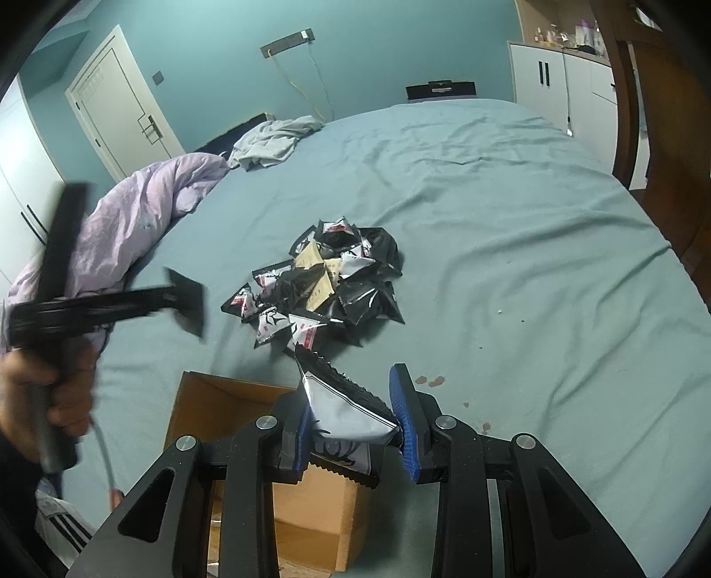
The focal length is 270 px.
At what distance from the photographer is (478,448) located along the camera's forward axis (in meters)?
0.06

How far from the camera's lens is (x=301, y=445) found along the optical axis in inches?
2.92

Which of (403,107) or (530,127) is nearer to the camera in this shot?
(530,127)

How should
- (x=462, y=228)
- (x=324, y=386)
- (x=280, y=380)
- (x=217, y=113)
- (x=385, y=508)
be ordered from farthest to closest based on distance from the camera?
(x=217, y=113) → (x=462, y=228) → (x=280, y=380) → (x=385, y=508) → (x=324, y=386)

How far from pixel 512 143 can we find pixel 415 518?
25.15 inches

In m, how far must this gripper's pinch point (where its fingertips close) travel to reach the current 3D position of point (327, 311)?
0.15

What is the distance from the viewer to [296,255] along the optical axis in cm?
34.9

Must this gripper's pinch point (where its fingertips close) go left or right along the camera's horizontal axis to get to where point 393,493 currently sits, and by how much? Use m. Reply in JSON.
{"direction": "right", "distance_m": 0.030}

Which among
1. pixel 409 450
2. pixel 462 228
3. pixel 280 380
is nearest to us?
pixel 409 450

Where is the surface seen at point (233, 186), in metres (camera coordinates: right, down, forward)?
(-0.343, -0.324, 0.671)

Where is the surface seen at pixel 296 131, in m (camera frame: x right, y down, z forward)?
(-0.186, -0.538, 0.735)

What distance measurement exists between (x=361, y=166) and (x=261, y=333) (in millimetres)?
397

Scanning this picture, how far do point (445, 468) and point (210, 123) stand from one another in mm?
2182

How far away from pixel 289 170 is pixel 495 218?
0.50 m

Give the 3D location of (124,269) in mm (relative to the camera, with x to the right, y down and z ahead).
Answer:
(-589, -82, 510)

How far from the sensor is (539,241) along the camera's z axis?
0.922 feet

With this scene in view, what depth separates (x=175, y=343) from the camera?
353mm

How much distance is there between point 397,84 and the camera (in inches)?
49.63

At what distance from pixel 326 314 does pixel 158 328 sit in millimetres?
337

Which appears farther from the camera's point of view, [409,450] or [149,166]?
[149,166]

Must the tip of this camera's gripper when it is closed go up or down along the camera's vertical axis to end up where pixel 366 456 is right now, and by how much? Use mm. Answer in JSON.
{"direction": "down", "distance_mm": 26}

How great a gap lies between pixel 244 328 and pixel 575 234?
0.46 meters

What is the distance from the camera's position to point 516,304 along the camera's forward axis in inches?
9.79

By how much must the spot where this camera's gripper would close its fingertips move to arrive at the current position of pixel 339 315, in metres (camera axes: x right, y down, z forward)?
(-0.017, -0.023, 0.145)

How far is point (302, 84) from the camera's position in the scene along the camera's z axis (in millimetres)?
1280

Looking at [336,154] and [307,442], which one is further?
[336,154]

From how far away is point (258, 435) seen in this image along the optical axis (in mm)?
72
